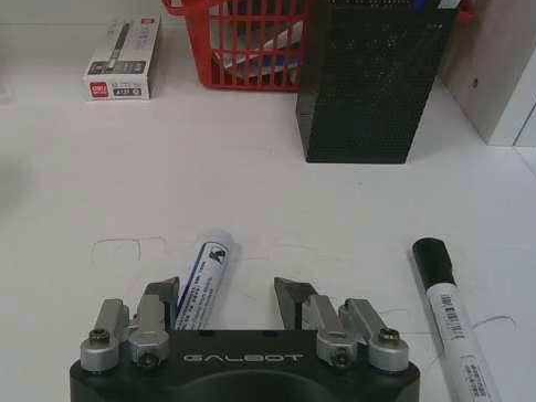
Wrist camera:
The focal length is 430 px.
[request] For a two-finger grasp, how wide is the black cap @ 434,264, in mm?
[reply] Roughly 17 mm
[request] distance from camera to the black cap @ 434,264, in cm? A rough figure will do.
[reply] Roughly 23 cm
